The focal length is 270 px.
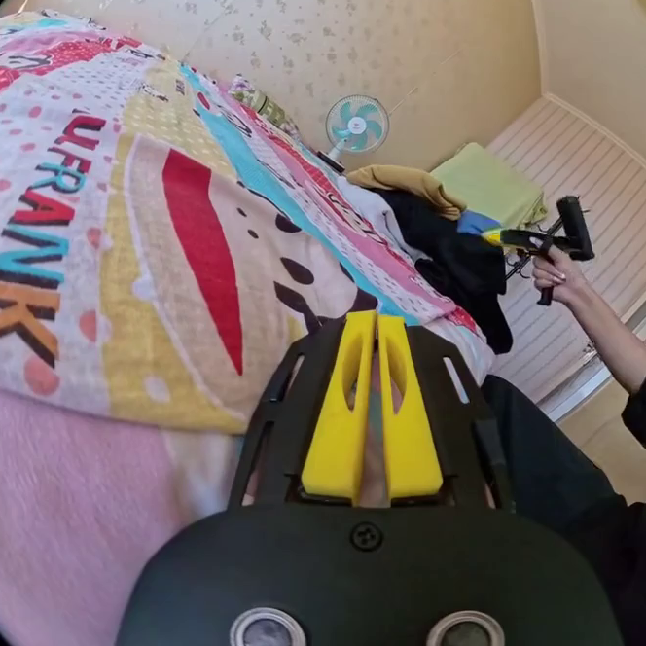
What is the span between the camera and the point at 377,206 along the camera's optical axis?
28.89 inches

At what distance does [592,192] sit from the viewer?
1.547 metres

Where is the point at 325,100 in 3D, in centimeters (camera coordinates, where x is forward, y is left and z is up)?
(147.3, 5.8, 144.9)

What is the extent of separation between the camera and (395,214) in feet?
2.420

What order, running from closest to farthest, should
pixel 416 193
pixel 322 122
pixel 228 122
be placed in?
pixel 228 122 → pixel 416 193 → pixel 322 122

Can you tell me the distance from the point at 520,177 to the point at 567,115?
1.263 meters

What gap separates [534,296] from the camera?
189.1 centimetres

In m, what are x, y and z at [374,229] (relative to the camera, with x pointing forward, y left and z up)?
(0.691, -0.128, 0.248)

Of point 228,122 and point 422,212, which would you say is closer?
point 228,122

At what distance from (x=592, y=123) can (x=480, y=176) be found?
1656mm

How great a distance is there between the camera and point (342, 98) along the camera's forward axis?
53.97 inches

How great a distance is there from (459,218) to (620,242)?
7.249 feet

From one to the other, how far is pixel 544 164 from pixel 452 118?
1.059 m

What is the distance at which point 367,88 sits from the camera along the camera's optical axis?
1.475 meters

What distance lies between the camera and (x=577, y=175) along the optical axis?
1632mm

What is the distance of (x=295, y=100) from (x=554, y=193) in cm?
237.7

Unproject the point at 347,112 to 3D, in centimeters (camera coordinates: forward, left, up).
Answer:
(140.6, -9.0, 129.3)

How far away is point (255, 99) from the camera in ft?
3.792

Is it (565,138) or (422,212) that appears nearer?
(422,212)

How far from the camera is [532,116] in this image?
187.8 centimetres

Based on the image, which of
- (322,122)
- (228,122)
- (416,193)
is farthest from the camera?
(322,122)

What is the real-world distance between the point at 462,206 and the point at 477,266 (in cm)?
21.7

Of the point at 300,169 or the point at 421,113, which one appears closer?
the point at 300,169
